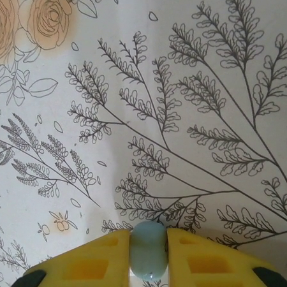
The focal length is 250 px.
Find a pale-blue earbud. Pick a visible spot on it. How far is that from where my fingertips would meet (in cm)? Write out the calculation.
Where the fingertips would meet: at (148, 241), depth ~ 9.3 cm
Pale-blue earbud: at (149, 252), depth ~ 9.0 cm
Forward = object depth - fingertip depth = 9.0 - 9.3 = -0.3 cm
Right of the fingertips ~ 0.0 cm
Down from the fingertips ~ 0.3 cm
Straight-line distance = sqrt(forward**2 + right**2 + down**2) = sqrt((-0.3)**2 + 0.0**2 + 0.3**2) = 0.4 cm
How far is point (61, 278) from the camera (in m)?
0.060
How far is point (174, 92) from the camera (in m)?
0.087
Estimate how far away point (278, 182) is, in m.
0.075
